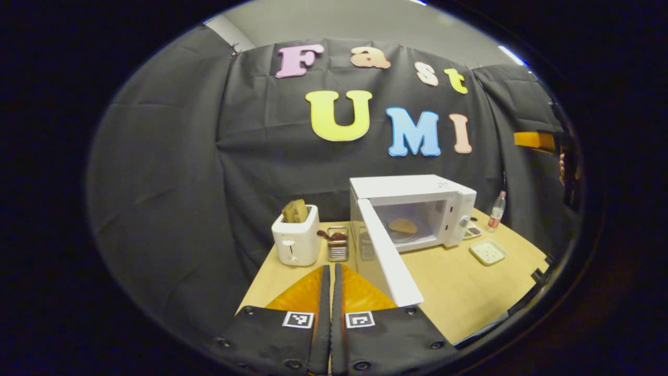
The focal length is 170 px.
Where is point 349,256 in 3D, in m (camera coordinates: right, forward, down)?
(0.059, 0.570, 0.273)

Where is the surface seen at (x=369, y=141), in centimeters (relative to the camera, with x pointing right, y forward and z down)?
(18.3, 81.5, -29.1)

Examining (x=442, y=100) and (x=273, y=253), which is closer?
(x=273, y=253)

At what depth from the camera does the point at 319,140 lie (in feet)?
2.575

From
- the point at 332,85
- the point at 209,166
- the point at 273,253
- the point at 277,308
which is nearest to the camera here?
the point at 277,308

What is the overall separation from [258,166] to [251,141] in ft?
0.508

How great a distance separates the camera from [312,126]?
76.9cm

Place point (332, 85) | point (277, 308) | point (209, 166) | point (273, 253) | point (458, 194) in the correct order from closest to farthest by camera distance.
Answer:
point (277, 308) → point (458, 194) → point (273, 253) → point (209, 166) → point (332, 85)

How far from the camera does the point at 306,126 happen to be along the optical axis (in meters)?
0.767

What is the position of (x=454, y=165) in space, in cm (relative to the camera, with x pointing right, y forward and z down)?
(78.7, 86.7, -18.8)

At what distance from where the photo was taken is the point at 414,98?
776 millimetres

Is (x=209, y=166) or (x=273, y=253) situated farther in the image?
(x=209, y=166)

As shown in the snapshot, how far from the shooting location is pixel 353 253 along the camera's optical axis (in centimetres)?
58.6

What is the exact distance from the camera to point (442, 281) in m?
0.368

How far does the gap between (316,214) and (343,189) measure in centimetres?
29.4

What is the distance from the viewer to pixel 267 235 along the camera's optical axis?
91.5 cm

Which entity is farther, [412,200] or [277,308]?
[412,200]

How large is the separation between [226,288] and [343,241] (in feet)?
2.470

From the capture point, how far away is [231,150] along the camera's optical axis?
2.428 feet

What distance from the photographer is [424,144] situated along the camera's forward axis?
0.833 metres

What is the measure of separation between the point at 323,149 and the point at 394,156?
1.260 ft

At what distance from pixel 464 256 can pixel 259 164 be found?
3.419 ft

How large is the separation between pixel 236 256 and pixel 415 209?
101.1 centimetres
